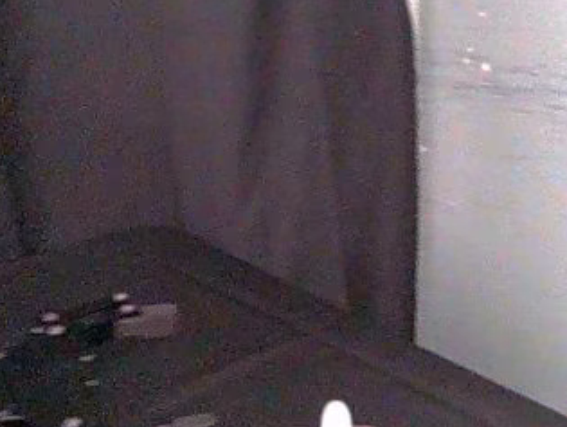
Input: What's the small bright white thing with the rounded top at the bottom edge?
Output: Can't tell for sure, maybe a gripper fingertip.
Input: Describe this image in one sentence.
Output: A dim, grainy view of dark draped fabric above a dark surface, with a pale panel on the right and a dark cluttered item with small light spots at lower left.
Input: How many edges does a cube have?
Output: A cube has 12 edges.
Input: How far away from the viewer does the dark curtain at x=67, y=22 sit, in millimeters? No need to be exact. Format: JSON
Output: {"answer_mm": 750}
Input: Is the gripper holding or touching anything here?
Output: Nothing that I can make out.
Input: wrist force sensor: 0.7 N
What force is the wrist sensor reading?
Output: 0.7 N
